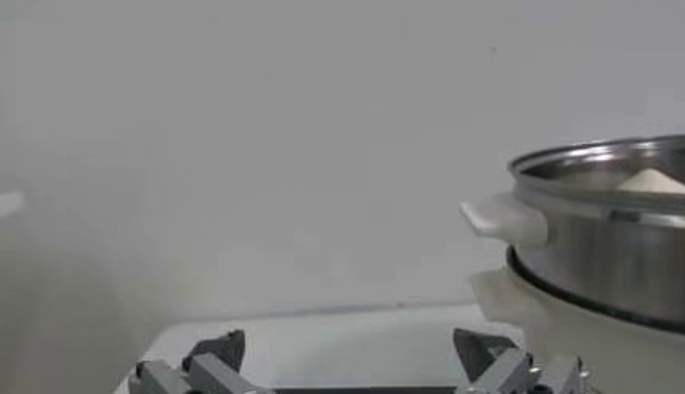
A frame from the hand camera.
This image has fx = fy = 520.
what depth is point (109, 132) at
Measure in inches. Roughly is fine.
about 27 inches
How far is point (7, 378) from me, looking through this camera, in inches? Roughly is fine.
about 30 inches
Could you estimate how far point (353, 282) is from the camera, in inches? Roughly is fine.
about 28 inches
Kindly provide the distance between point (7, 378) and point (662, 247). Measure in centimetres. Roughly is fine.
about 87 centimetres
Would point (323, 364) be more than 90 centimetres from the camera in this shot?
no
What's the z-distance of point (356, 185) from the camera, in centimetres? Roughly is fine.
about 70 centimetres
